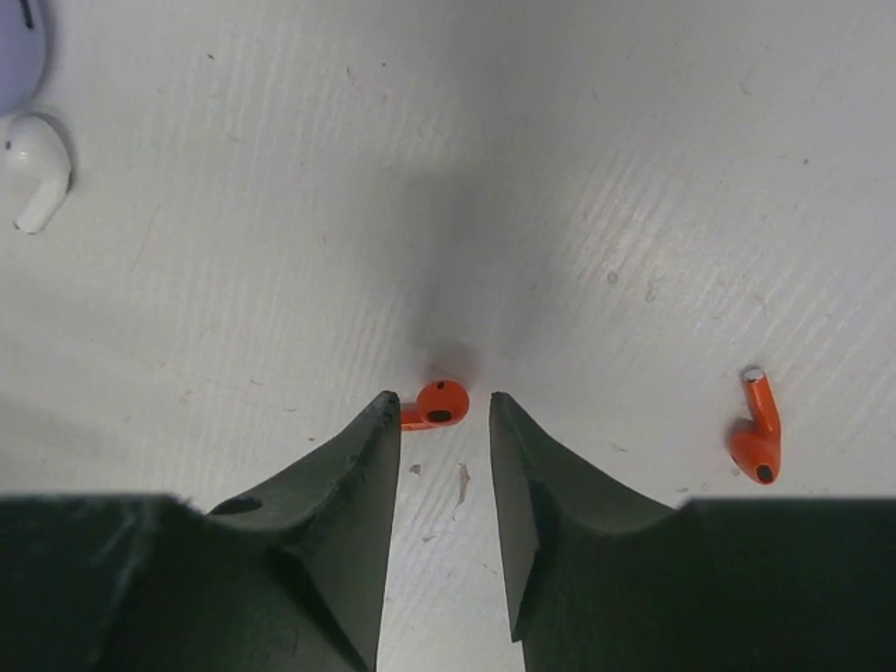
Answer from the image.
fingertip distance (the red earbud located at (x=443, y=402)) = 13 mm
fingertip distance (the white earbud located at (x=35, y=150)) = 126 mm
